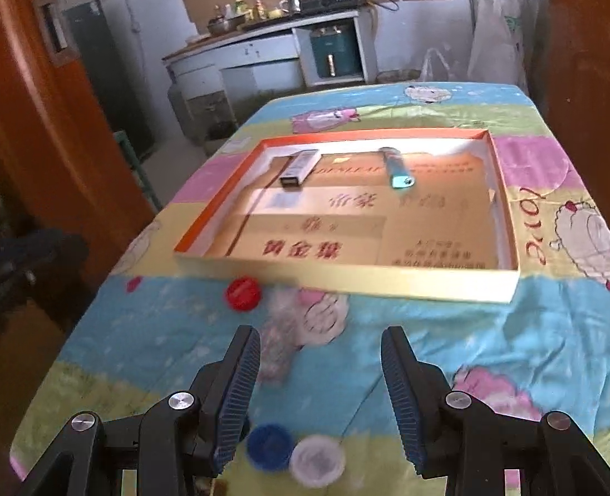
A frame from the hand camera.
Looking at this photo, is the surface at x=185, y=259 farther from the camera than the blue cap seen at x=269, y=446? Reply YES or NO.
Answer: YES
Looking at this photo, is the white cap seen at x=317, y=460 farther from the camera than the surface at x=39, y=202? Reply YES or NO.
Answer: NO
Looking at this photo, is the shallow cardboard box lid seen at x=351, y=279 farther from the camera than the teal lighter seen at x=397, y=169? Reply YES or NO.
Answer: NO
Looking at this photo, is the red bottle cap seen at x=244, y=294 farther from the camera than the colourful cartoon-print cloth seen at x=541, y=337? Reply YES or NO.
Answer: YES
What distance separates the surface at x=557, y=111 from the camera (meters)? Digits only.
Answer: 0.770
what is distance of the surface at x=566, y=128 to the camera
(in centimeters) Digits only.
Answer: 72.8
